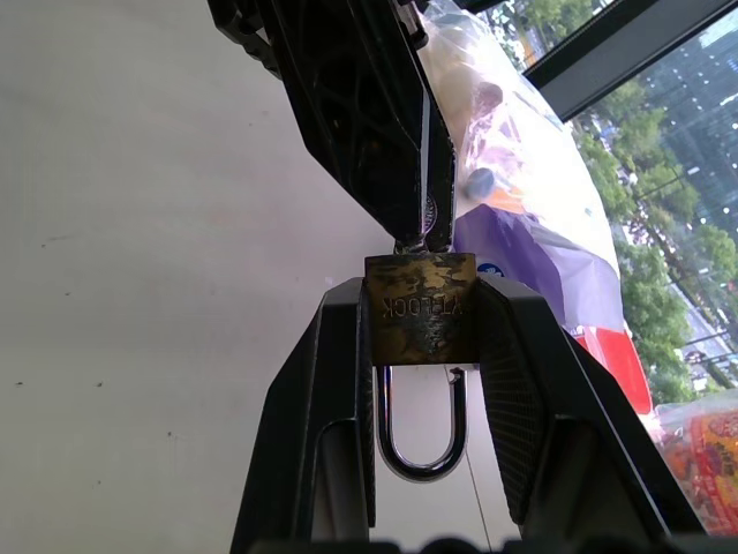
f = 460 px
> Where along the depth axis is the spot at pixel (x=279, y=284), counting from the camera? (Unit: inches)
9.1 inches
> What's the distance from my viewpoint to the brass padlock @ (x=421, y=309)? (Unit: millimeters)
95 millimeters
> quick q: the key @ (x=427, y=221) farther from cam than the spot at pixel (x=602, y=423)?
yes
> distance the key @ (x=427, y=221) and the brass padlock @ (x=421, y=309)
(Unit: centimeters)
2.5 centimeters
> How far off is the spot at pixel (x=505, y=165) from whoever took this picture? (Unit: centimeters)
40.5 centimeters
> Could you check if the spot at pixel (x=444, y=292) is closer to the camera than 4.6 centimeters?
no
